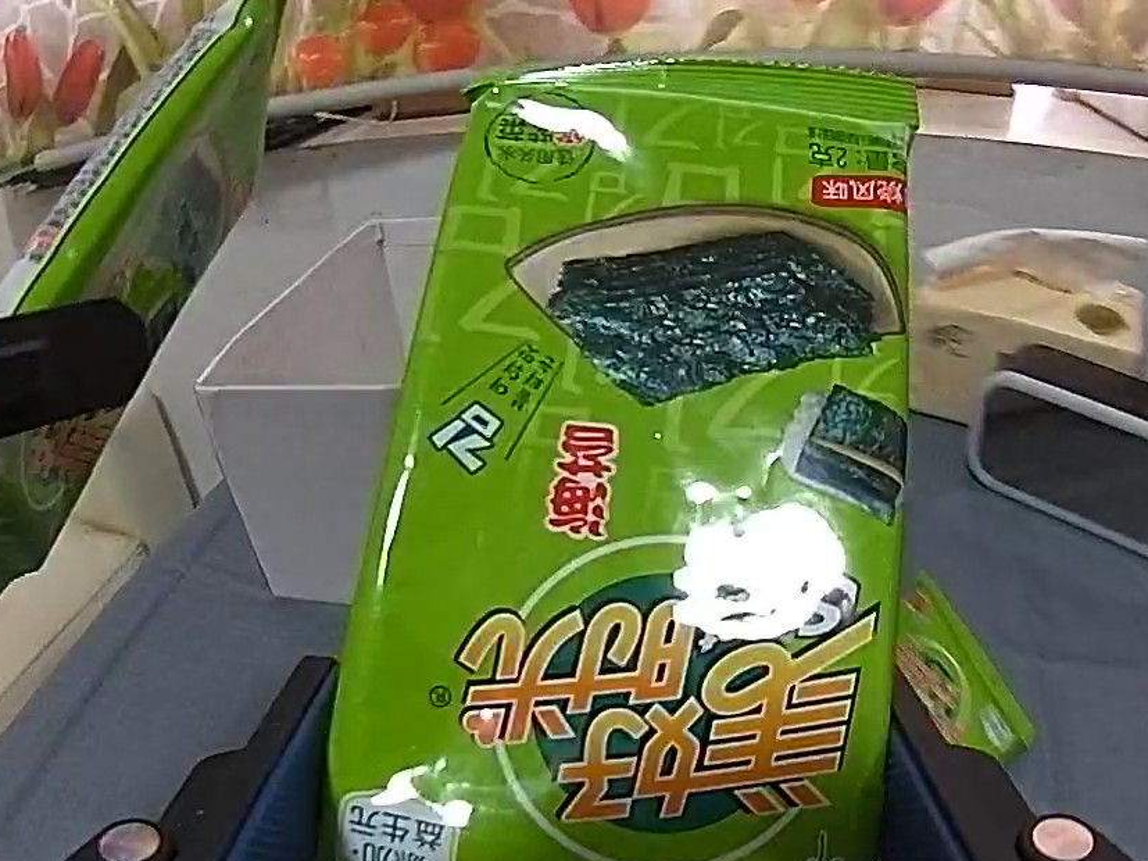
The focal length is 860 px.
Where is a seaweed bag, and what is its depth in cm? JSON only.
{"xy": [607, 739], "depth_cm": 9.8}
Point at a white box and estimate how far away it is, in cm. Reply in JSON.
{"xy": [299, 400], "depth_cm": 32.9}
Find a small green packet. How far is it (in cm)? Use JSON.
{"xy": [160, 193], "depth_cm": 14.3}
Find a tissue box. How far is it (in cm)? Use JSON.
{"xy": [969, 320], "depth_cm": 43.3}
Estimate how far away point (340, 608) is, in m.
0.392
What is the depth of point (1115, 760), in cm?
27.1
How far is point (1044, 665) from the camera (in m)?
0.317
